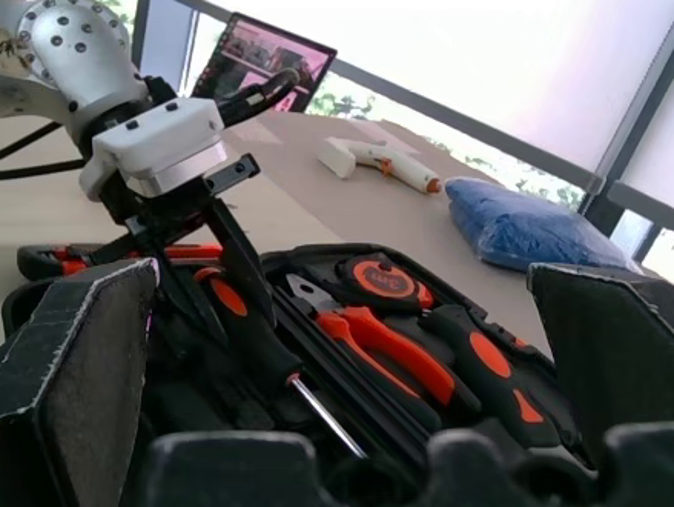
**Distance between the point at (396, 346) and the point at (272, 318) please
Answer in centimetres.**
Straight-line distance, the point at (396, 346) to the point at (272, 318): 7.9 cm.

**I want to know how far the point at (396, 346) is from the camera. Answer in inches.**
Measured from the camera, the point at (396, 346) is 14.0 in away.

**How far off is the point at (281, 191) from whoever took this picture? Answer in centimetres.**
The z-distance from the camera to the point at (281, 191) is 62.5 cm.

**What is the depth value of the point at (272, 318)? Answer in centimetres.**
The camera is separated from the point at (272, 318) by 32.1 cm.

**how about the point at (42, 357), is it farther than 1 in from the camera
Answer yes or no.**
Yes.

